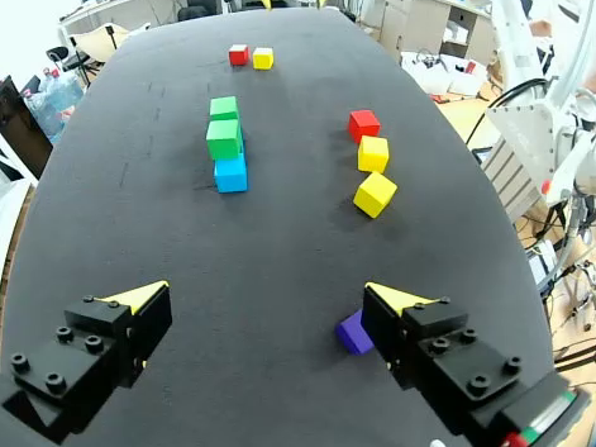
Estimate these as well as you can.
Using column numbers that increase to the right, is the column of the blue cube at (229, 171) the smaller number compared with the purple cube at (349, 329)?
yes
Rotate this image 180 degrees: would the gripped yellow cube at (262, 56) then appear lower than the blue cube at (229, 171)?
yes
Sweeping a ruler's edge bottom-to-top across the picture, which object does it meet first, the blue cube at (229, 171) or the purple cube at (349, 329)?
the purple cube
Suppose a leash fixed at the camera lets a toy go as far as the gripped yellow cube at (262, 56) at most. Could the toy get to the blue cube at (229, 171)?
yes
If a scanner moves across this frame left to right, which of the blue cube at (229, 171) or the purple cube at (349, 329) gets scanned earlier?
the blue cube
